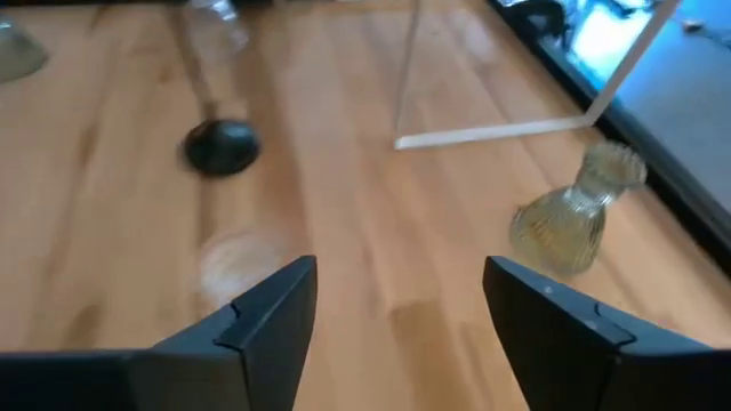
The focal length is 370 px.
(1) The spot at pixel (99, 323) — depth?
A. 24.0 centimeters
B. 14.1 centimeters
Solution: A.
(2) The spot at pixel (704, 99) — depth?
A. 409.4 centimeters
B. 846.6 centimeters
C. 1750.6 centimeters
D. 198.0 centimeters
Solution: D.
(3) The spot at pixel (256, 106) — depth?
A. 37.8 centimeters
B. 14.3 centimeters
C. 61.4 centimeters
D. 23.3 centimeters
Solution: A.
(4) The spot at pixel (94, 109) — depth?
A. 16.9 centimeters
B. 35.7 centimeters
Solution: B.
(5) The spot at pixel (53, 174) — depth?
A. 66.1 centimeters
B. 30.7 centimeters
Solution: B.
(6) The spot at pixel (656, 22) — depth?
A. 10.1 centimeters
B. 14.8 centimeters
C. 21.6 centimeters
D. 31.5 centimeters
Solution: D.
